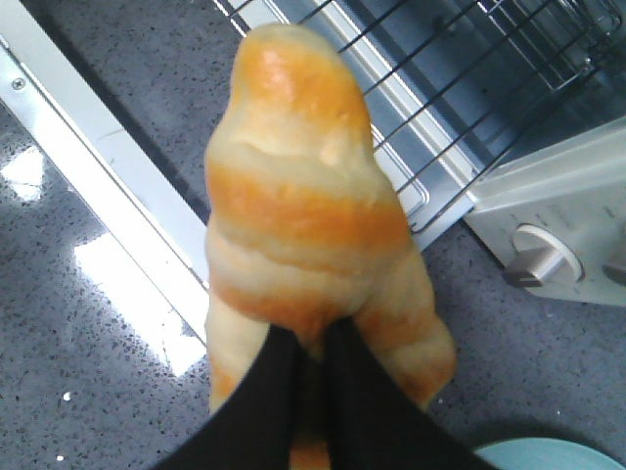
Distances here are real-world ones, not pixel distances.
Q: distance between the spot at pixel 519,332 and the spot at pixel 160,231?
0.231 m
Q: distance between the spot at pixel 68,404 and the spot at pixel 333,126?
0.246 m
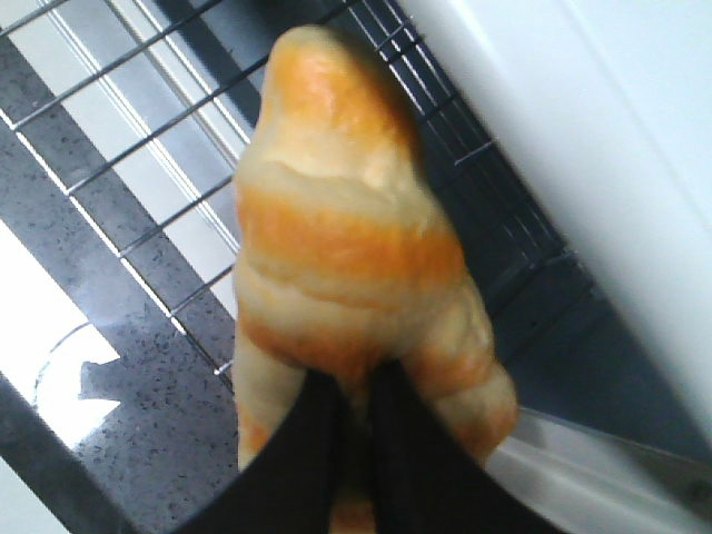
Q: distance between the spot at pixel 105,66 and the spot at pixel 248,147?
0.115 m
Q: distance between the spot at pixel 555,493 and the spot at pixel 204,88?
0.184 m
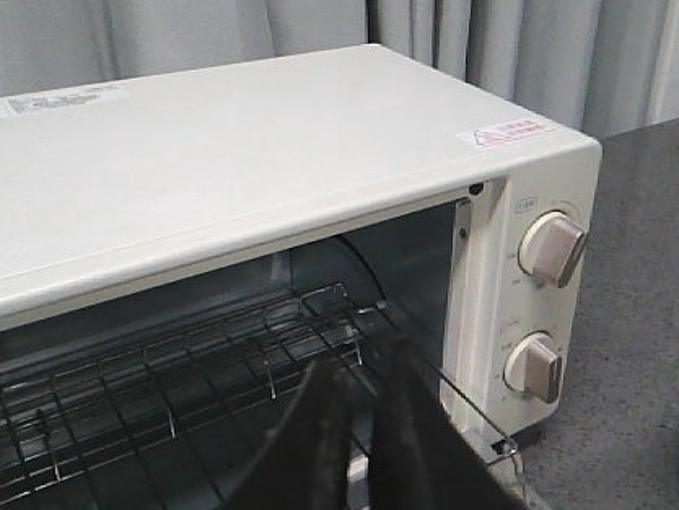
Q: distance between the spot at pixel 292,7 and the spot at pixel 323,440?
0.637 m
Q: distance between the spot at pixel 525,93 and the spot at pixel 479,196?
0.557 m
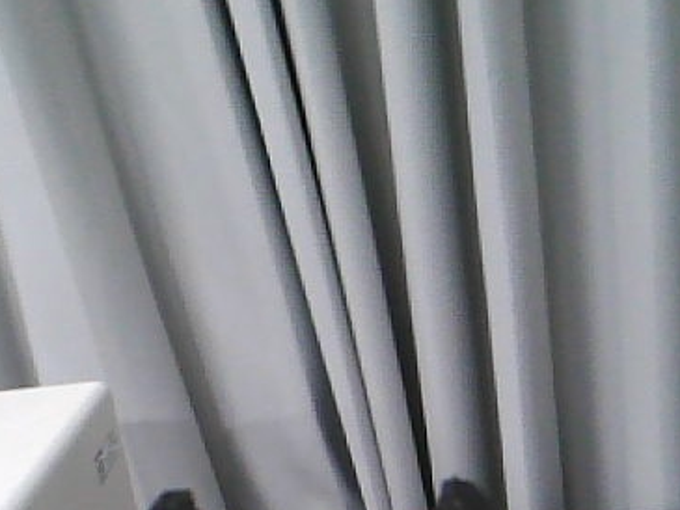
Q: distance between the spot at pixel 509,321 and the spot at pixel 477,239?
0.070 m
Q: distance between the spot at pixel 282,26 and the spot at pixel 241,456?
0.352 m
